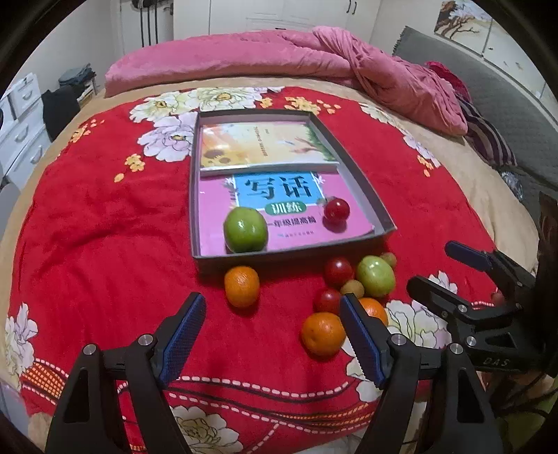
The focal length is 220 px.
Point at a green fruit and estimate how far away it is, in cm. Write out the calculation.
Position in the image: (244, 227)
Endpoints: (223, 231), (267, 227)
Span in pixels = √((267 - 223)² + (231 - 227)²) = 44 px
Physical span ≈ 4.1 cm
Depth = focal length × physical span / span in pixels = 220 × 4.1 / 44 = 20.5 cm
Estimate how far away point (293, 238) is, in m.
0.238
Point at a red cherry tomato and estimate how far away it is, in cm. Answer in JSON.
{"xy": [338, 271], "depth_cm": 21.2}
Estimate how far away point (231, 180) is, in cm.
27.8
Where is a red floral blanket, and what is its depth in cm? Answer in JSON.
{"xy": [103, 265], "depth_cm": 18.7}
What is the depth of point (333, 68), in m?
0.603
